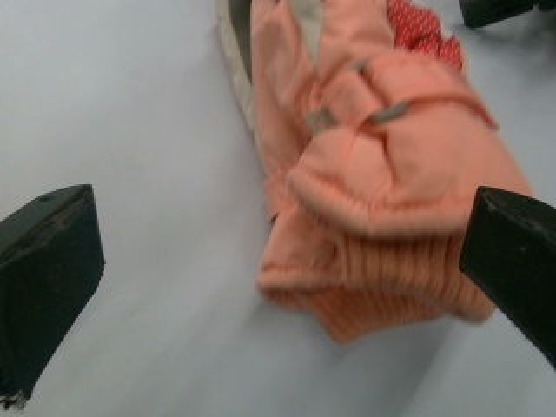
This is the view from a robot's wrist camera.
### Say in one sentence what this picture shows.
It shows a soft peach-coloured item resembling winter gloves lying on a pale surface between your dark gripper fingers.

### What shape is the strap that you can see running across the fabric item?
A long, narrow band

### From the camera, how far is pixel <350, 63>? A rough figure will do. Write numbers in words.
Five inches.

### How far would I have to move to get from the cuff at <376, 287> to pixel <167, 261> in a straight line? A rough figure will do. Write numbers in words.
Four inches.

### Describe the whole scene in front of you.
A padded, peach-coloured fabric item that looks like winter gloves, with ribbed knit ends, straps and a patch of red dotted cloth, lies on a plain pale surface. Dark gripper fingers show at the left and right edges, and another dark part is at the top right. The picture is slightly blurry.

### which is nearer, pixel <426, 98> or pixel <235, 89>
Pixel <426, 98>.

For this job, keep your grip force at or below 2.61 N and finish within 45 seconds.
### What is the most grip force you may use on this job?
You may use at most 2.61 N of grip force.

### I'd like to know which is nearer the camera: pixel <188, 320> or the cuff at <376, 287>.
The cuff at <376, 287>.

